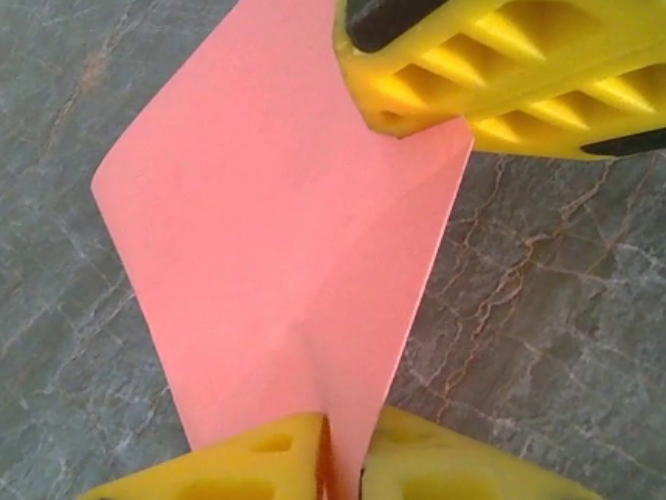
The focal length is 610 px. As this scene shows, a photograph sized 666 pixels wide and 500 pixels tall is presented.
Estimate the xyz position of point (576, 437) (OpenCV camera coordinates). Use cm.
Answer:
(4.6, 3.5, 11.6)

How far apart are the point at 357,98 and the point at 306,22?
96 millimetres

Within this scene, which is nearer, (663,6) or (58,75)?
(663,6)

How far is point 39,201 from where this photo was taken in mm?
195

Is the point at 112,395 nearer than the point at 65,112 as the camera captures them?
Yes

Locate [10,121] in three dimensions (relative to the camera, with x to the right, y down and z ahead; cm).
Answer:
(-11.7, -4.6, 21.7)

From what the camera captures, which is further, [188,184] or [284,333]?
[188,184]

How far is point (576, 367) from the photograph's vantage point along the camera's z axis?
120mm

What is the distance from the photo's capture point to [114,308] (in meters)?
0.167

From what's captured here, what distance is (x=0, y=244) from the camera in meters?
0.193

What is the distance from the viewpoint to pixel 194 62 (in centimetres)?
19.2

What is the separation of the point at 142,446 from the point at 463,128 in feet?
0.353

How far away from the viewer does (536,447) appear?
118 mm

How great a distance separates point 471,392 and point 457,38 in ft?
0.257

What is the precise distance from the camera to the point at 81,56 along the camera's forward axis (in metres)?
0.217

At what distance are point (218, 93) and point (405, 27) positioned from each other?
12.4 centimetres

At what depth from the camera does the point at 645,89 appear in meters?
0.073

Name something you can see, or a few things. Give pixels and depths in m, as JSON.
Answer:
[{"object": "paper", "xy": [277, 243], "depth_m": 0.150}]
